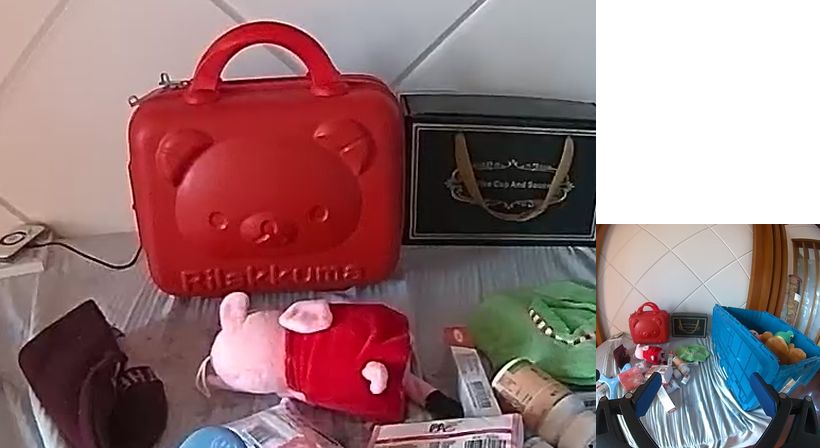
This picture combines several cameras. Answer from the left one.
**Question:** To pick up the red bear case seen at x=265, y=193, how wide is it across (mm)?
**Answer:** 292 mm.

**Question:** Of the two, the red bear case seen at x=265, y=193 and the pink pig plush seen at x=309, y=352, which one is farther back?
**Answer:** The red bear case.

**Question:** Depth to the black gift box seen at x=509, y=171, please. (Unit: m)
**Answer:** 0.810 m.

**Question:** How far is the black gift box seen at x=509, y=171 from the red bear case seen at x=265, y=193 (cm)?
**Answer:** 32.5 cm.

